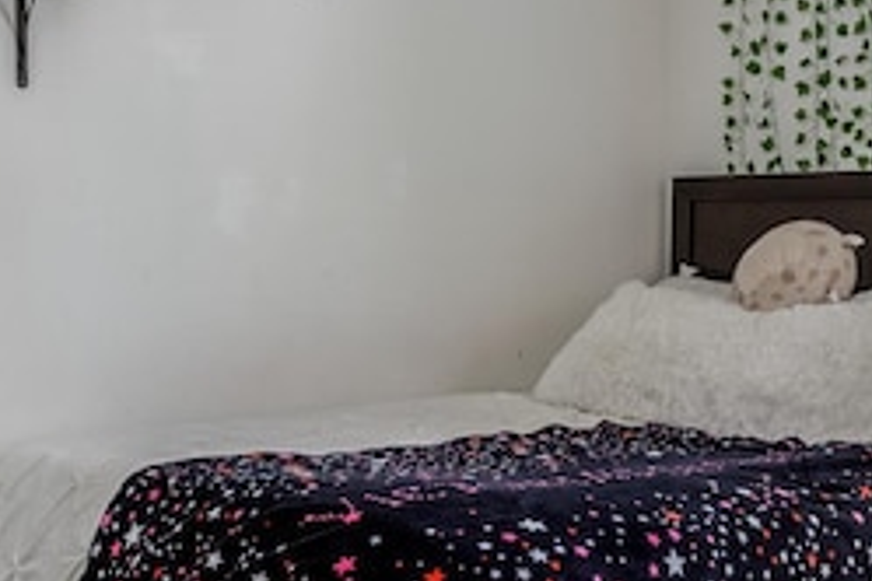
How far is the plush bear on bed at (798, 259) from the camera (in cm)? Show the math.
Edges: (733, 274), (859, 258)
True span ≈ 27.7 cm
Span in the image = √((859 − 733)² + (274 − 258)²) = 127 px
Focal length ≈ 1540 px
Distance = focal length × true span / span in the image = 1540 × 27.7 / 127 = 335.9 cm
